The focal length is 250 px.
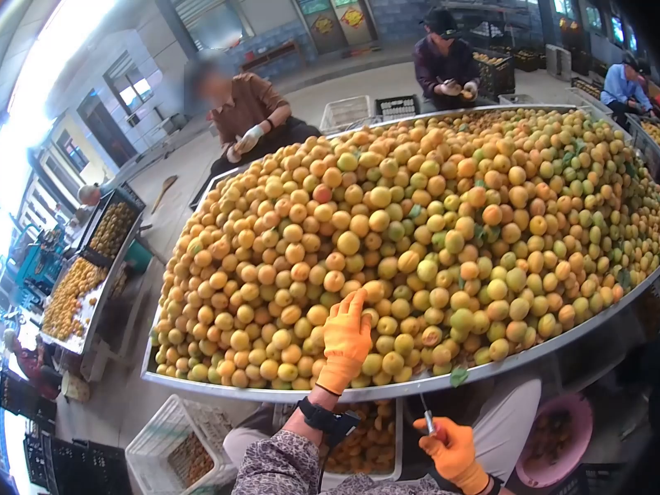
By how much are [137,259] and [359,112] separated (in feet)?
7.098

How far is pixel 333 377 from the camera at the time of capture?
35.9cm

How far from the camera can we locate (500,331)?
0.385m

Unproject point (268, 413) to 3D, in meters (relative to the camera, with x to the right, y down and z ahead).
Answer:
(-0.178, 0.499, 0.624)

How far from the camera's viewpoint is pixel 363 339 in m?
0.387

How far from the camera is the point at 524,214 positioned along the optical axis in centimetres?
44.1

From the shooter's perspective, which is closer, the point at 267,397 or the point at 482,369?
the point at 482,369

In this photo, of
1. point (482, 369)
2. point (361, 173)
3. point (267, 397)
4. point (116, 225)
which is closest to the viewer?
point (482, 369)

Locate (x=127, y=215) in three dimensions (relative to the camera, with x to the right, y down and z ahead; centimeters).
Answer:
(-125.5, -20.3, 119.0)

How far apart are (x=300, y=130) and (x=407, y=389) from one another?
121.2 cm

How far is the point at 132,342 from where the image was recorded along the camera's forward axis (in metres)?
1.171

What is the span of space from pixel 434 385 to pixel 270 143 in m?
1.227

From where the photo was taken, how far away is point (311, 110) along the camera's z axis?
86.03 inches

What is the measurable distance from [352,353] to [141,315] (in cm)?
169.3

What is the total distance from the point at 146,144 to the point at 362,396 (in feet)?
16.465

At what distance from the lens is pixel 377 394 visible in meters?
0.419

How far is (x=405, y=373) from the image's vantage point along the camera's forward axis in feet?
1.456

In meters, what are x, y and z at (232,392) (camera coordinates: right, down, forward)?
(-0.225, 0.344, 0.493)

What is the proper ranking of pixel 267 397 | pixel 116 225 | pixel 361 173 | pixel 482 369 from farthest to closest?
pixel 116 225 > pixel 361 173 > pixel 267 397 > pixel 482 369

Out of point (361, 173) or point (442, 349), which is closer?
point (442, 349)

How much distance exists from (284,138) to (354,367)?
1132 mm

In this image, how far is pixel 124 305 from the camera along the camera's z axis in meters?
1.612
